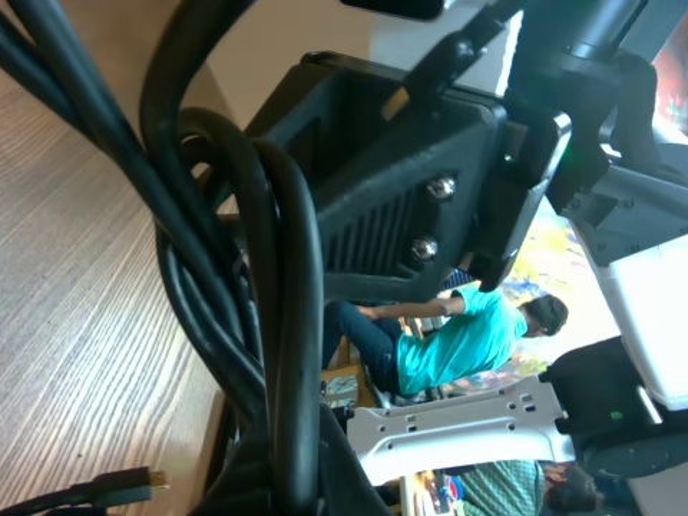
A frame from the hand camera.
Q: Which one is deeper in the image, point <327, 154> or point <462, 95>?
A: Point <327, 154>.
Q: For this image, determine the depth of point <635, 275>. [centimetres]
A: 27.6 cm.
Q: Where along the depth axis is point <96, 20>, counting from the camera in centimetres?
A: 47.6 cm.
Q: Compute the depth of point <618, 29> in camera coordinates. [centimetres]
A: 18.7 cm.
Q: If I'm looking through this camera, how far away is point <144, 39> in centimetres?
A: 56.2 cm.
